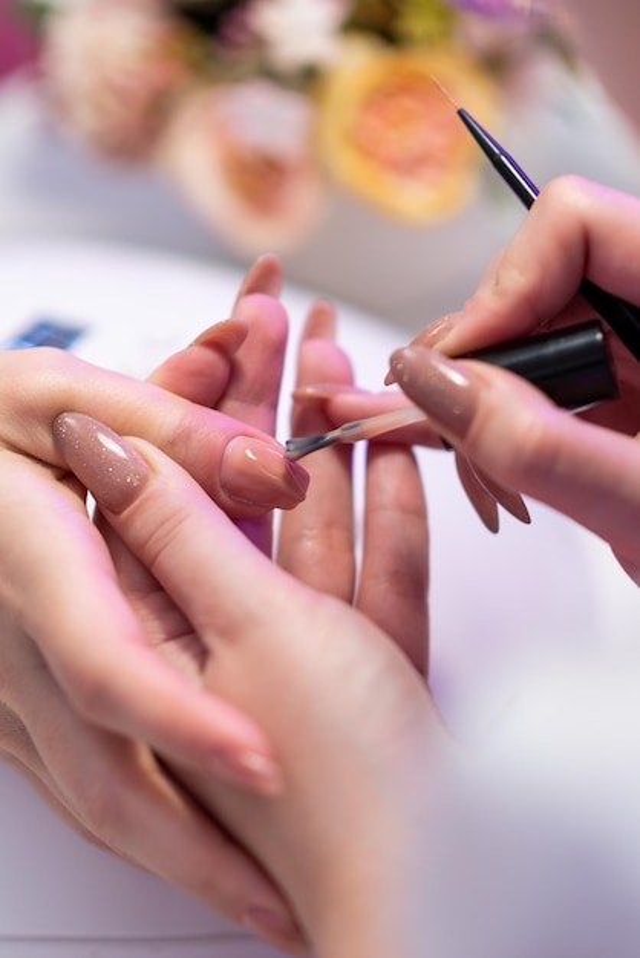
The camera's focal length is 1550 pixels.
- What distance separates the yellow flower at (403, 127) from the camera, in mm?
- Around 537 mm.
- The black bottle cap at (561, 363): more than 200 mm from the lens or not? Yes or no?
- Yes.
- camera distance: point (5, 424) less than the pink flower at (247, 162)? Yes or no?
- Yes.
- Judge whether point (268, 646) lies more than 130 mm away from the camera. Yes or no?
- Yes.
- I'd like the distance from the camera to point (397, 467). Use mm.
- Around 387 mm.
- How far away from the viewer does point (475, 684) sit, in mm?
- Around 375 mm.
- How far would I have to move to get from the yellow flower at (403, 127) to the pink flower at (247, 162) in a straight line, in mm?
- Around 59 mm.
